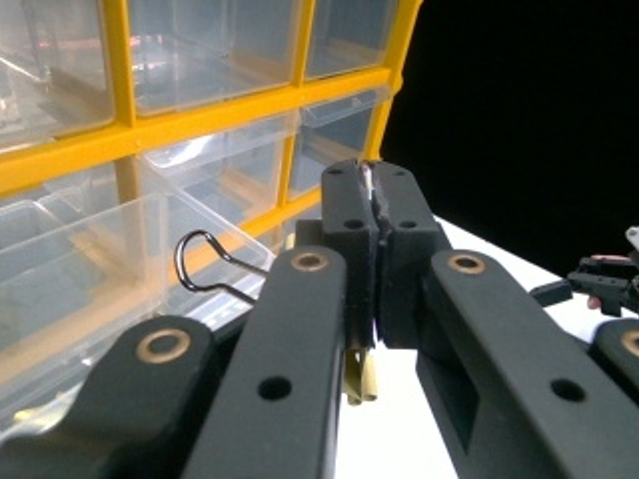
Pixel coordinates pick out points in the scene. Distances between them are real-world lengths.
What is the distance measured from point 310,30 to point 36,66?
16.1cm

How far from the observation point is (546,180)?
99.3 centimetres

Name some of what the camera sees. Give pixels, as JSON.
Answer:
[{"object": "open clear drawer", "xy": [30, 300]}]

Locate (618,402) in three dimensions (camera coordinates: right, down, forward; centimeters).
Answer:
(3.6, 2.0, 5.1)

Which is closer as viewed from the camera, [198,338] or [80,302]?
[198,338]

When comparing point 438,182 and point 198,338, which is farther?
point 438,182

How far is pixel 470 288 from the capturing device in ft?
0.240

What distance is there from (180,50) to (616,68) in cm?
95.6

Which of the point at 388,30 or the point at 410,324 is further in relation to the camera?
the point at 388,30

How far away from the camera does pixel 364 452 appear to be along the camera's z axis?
32.0 centimetres

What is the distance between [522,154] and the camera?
3.287ft

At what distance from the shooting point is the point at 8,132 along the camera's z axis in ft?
0.543

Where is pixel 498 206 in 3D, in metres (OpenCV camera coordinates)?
(0.453, -0.084, 1.080)

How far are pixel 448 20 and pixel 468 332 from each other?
1.107 metres

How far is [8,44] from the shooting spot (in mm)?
153

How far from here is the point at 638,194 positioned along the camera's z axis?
901mm

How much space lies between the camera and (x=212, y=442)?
0.157 feet

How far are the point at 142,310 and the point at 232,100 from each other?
0.134 m
